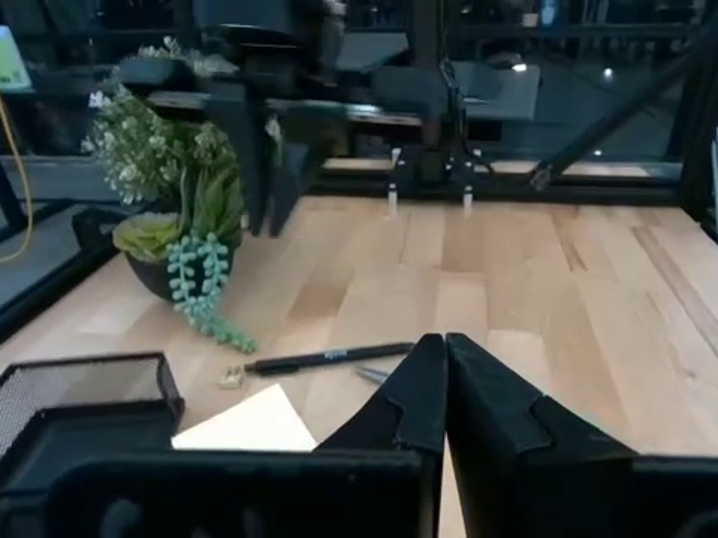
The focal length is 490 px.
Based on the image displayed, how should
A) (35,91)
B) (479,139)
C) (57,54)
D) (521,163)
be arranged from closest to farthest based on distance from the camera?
(521,163), (479,139), (35,91), (57,54)

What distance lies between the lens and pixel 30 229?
2.64 m

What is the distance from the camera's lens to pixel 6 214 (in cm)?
268.5

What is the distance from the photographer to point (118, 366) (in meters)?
0.36

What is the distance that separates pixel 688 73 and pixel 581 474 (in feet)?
2.30

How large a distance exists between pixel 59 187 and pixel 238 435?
3.45 m

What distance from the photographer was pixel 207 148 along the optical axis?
465mm

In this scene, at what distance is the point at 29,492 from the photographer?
0.849ft

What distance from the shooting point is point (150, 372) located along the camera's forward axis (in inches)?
14.37

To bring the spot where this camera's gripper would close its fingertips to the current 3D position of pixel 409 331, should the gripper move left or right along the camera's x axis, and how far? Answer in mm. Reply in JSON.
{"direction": "right", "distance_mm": 27}

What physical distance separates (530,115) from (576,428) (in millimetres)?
923

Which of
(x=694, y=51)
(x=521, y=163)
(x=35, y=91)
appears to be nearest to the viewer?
(x=694, y=51)

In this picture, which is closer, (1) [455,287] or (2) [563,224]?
(1) [455,287]

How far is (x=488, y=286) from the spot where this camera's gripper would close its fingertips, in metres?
0.40

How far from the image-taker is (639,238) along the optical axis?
22.34 inches

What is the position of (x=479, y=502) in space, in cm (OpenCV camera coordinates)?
(1.9, 3.6, 7.3)

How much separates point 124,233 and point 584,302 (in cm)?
44.0

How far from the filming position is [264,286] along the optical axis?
1.690 ft

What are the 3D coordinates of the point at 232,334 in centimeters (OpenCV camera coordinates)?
(-10.9, 5.7, 43.2)

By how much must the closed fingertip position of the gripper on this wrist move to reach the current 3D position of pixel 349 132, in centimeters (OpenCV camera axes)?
(-2.5, -10.4, 19.1)

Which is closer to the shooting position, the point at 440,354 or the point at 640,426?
the point at 440,354

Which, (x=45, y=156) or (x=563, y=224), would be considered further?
(x=45, y=156)

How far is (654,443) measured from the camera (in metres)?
0.31

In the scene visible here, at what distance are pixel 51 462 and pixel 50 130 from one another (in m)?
3.89

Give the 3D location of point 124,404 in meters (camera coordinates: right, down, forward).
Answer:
(-0.171, 0.099, 0.368)

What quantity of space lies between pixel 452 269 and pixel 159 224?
0.975 ft

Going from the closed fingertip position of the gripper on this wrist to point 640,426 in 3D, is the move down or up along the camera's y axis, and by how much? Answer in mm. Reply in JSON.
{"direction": "down", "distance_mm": 91}
